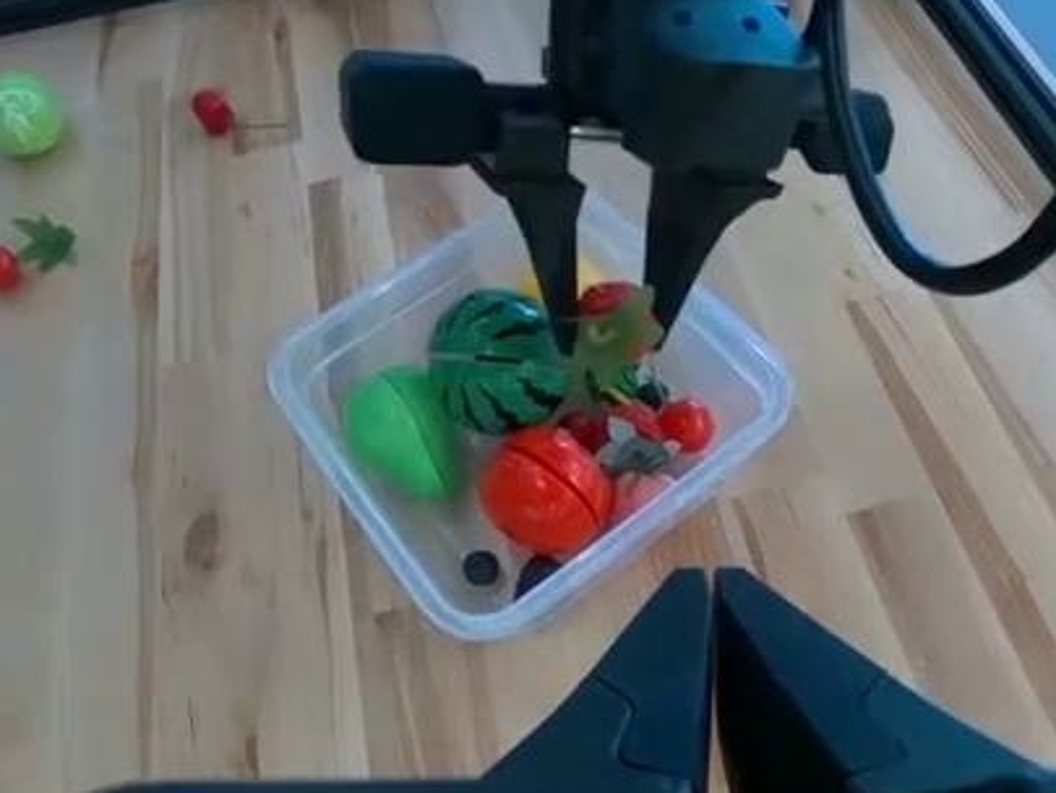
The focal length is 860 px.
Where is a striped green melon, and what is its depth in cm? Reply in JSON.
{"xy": [496, 361], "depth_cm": 36.3}
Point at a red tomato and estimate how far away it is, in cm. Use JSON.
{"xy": [687, 416], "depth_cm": 39.0}
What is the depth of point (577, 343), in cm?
34.1
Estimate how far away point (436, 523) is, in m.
0.390
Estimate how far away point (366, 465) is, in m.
0.388
